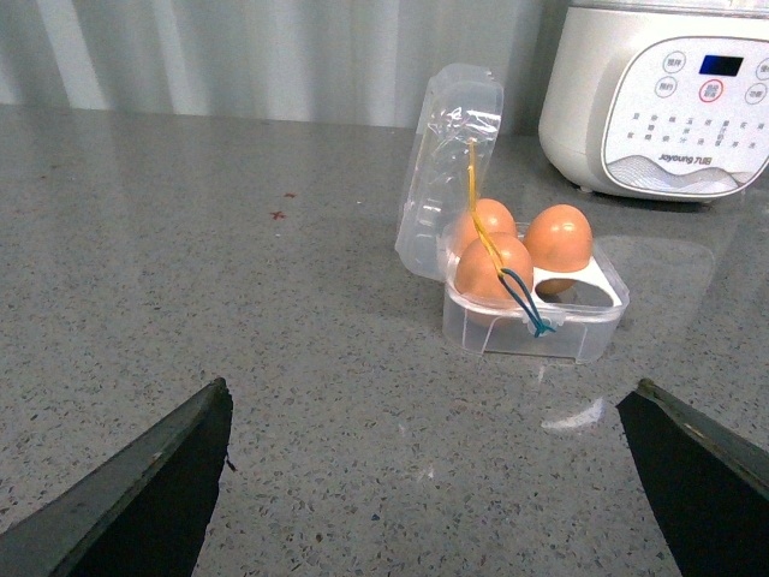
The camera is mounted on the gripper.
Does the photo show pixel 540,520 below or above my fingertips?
below
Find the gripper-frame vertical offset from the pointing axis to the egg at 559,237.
4.3cm down
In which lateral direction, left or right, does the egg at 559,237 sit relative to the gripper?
right
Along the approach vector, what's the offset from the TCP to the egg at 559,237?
around 18.7cm
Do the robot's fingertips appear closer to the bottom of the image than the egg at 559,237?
yes
